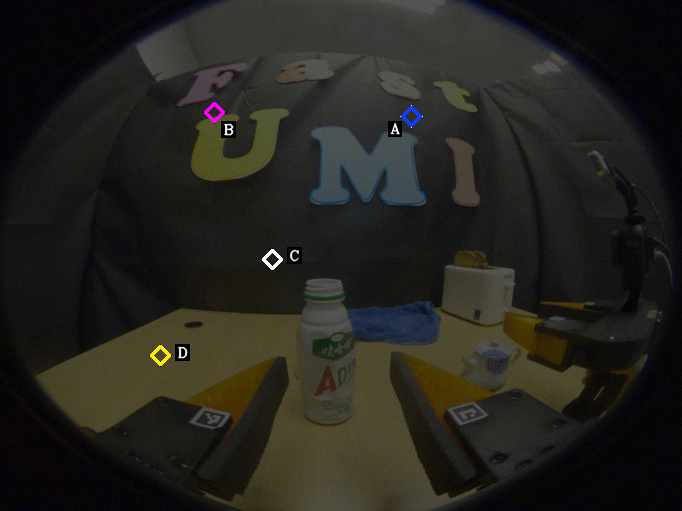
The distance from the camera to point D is 35 centimetres.
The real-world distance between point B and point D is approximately 102 centimetres.
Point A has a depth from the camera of 75 centimetres.
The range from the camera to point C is 70 centimetres.
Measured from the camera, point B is 67 centimetres away.
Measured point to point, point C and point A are 86 centimetres apart.
